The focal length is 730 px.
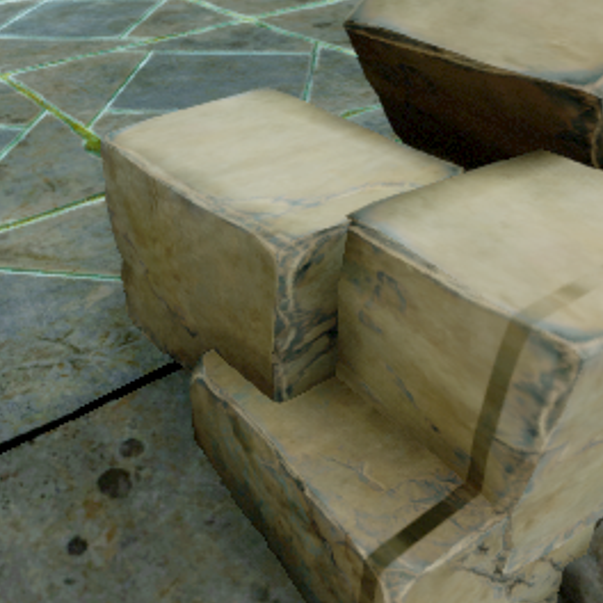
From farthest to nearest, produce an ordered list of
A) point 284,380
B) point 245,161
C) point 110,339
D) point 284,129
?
point 110,339 > point 284,129 > point 245,161 > point 284,380

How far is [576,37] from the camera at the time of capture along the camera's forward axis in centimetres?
104

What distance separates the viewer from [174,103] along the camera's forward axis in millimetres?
2531

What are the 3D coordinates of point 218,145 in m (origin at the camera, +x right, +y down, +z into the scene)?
(-0.14, -0.24, 1.14)

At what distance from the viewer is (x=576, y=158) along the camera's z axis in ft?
3.59

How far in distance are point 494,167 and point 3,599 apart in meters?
0.91

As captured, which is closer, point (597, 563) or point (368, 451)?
point (368, 451)

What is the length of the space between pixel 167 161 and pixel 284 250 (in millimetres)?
303

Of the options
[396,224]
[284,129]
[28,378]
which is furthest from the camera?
[28,378]

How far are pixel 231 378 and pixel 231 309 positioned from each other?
0.36 ft

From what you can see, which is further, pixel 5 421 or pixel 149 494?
pixel 5 421

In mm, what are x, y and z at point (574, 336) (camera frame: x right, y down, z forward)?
(261, 36, 752)

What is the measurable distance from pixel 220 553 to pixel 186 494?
0.11 m

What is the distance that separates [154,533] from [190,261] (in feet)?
1.34

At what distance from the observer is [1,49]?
3.08 m

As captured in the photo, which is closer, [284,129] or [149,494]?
[149,494]

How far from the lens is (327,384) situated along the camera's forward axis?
1.06 metres

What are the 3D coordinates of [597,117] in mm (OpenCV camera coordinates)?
(374, -236, 1007)

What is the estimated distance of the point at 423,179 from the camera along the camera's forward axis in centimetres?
106

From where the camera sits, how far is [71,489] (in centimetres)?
108

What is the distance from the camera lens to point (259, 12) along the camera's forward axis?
3.55 metres

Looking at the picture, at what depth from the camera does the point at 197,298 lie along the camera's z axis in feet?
3.59

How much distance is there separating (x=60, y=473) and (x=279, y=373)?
1.31ft
